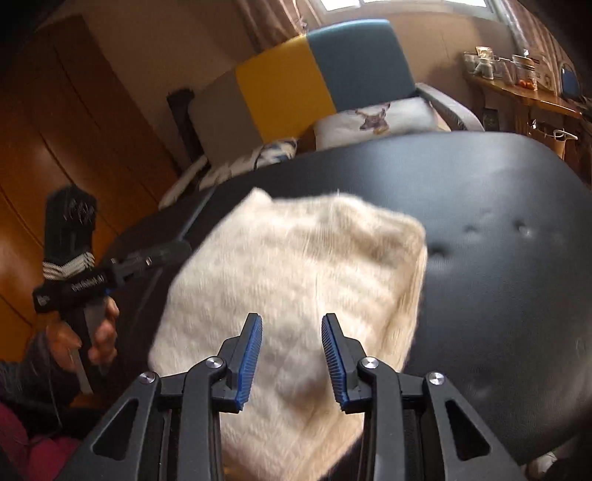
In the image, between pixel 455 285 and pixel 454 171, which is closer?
pixel 455 285

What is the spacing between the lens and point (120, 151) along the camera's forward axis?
1064mm

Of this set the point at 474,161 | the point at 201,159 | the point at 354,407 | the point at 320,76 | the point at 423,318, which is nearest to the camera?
the point at 354,407

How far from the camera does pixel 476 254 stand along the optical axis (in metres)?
0.187

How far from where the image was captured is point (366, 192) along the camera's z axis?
31.7cm

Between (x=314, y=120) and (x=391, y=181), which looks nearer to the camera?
(x=391, y=181)

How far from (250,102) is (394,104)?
0.645 metres

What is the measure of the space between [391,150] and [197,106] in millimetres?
1058

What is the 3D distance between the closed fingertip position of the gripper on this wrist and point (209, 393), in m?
0.073

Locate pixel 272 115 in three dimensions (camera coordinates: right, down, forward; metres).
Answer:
(-0.089, -0.649, 0.922)

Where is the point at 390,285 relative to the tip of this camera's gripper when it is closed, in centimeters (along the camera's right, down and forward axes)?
(6.9, -1.5, 2.1)

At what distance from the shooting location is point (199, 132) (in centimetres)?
102.3

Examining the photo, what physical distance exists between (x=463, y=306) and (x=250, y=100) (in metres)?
1.111

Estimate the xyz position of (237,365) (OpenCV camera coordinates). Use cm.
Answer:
(-2.1, 4.2, 7.9)

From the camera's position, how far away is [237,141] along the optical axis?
103.0 centimetres

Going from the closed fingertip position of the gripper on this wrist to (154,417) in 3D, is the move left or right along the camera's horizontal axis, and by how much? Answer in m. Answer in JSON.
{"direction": "left", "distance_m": 0.046}

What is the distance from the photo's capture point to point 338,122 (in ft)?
2.677

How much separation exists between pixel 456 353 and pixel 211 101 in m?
1.265

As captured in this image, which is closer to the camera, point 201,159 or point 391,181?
point 391,181

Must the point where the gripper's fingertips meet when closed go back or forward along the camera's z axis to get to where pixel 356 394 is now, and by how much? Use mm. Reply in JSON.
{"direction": "back", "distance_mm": 62}

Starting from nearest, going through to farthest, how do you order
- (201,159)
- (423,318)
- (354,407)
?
(354,407)
(423,318)
(201,159)

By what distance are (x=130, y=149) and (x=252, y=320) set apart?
1650 millimetres

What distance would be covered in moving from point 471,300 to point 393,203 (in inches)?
6.53

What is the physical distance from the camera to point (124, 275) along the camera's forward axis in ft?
0.525

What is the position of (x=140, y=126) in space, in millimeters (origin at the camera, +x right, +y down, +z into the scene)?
(-1060, -908, 1165)

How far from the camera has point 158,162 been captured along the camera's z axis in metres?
1.328

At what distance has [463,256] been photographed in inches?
7.68
